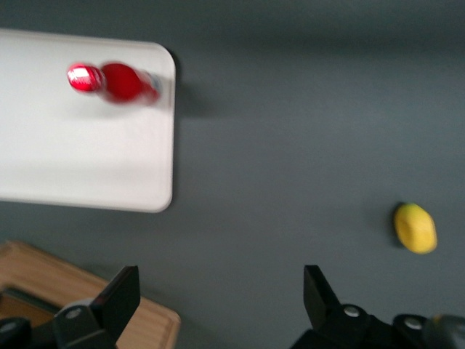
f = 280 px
Q1. Reply with right or left: which side of the lemon is the red bottle on in the image?
A1. left

Q2. Based on the photo, is the lemon narrow enough to grip with fingers that open to 0.08 meters? Answer yes or no.
A2. yes

Q3. Vertically in the image, from the lemon to the red bottle: up or down?
A3. up

